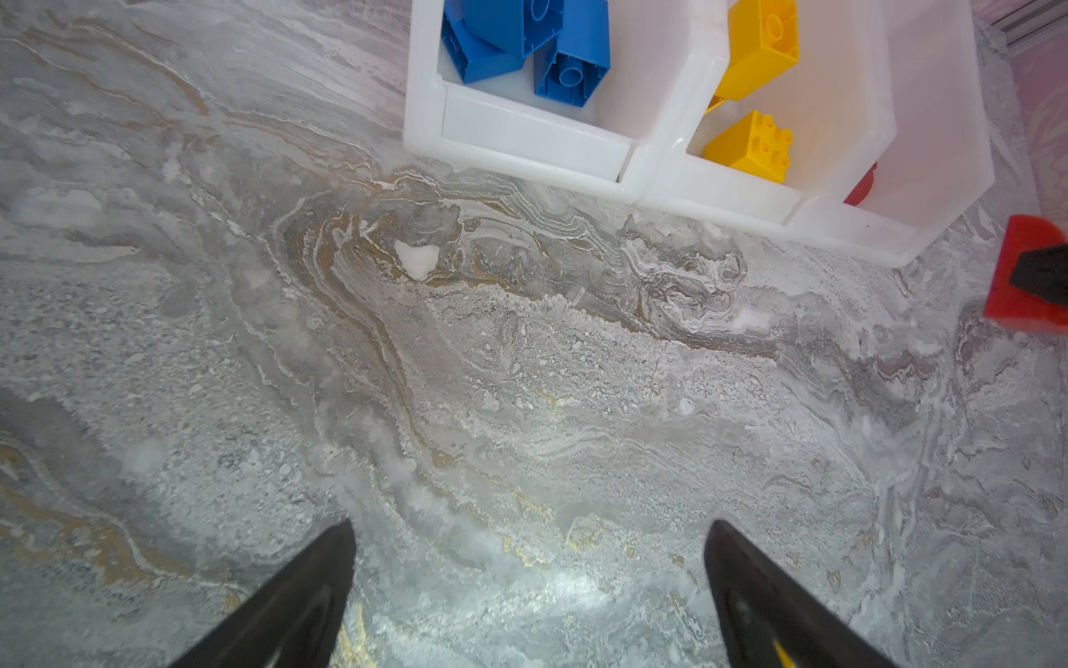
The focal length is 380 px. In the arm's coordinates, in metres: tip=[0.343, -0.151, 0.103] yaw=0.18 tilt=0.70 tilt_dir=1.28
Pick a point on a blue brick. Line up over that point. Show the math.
Blue brick: at (573, 61)
Where the gripper would land: (456, 469)
Offset right in the image ≈ 0.052 m
Offset up in the image ≈ 0.197 m
Image right, in the arm's axes = (cos(yaw), sin(yaw)) = (cos(0.18), sin(0.18)) = (0.984, 0.179)
Image up, in the arm's axes = (-sin(yaw), cos(yaw)) = (-0.179, 0.984)
Move = offset right · image right + offset up · image up = 0.052 · (0.984, 0.179) + 0.197 · (-0.179, 0.984) = (0.016, 0.203) m
New position = tip + move = (0.343, -0.151) + (0.016, 0.203) = (0.359, 0.052) m
Distance to move = √(0.016² + 0.203²) = 0.204 m
Lined up already (within 0.02 m)? 0.204 ≥ 0.02, so no
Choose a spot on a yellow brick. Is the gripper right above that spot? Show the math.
Yellow brick: at (751, 147)
Where the gripper would land: (456, 469)
Offset right in the image ≈ 0.161 m
Offset up in the image ≈ 0.166 m
Image right, in the arm's axes = (cos(yaw), sin(yaw)) = (cos(0.18), sin(0.18)) = (0.984, 0.179)
Image up, in the arm's axes = (-sin(yaw), cos(yaw)) = (-0.179, 0.984)
Move = offset right · image right + offset up · image up = 0.161 · (0.984, 0.179) + 0.166 · (-0.179, 0.984) = (0.129, 0.192) m
New position = tip + move = (0.343, -0.151) + (0.129, 0.192) = (0.472, 0.041) m
Distance to move = √(0.129² + 0.192²) = 0.231 m
Lined up (within 0.02 m)? 0.231 ≥ 0.02, so no
